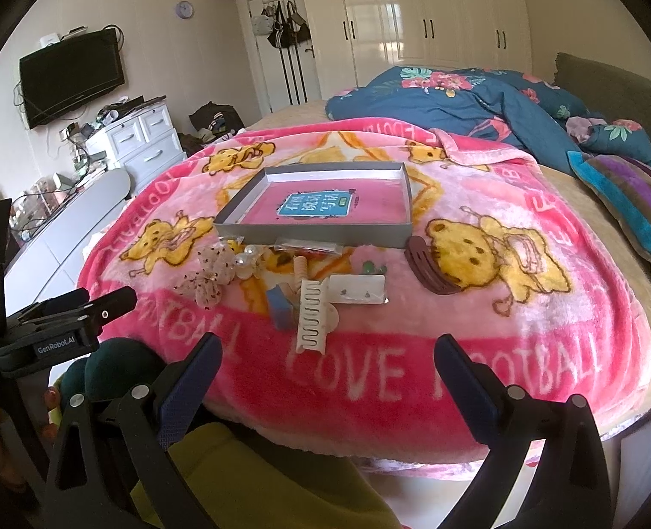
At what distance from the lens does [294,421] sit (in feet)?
0.722

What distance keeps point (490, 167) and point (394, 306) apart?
1.568ft

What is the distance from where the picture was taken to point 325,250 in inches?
12.97

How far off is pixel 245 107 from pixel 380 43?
1.801m

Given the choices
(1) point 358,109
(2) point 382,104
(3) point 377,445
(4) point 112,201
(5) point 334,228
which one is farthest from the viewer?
(4) point 112,201

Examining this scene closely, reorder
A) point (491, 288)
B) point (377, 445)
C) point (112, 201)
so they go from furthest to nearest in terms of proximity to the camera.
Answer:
point (112, 201) → point (491, 288) → point (377, 445)

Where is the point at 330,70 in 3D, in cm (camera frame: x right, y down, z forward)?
(4.5, -201.7, 218.6)

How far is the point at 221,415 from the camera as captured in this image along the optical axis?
0.256 metres

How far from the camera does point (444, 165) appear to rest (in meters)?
0.509

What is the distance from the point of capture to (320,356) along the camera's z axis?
24.7cm

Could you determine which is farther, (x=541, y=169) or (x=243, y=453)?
(x=541, y=169)

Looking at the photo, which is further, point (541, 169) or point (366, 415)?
point (541, 169)

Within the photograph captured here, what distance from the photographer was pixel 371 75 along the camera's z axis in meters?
2.153

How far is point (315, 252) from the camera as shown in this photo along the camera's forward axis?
332mm

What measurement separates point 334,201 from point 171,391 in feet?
1.368

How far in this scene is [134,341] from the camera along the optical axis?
0.270m

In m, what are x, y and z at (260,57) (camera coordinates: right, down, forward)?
(-0.861, -2.724, 2.577)

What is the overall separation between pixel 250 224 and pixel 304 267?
11.3 cm

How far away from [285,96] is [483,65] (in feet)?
8.254

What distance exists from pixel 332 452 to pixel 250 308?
7.38 inches

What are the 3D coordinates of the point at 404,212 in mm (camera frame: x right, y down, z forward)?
(127, -84, 404)

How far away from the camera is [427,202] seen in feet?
1.373

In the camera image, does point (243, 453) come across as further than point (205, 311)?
No
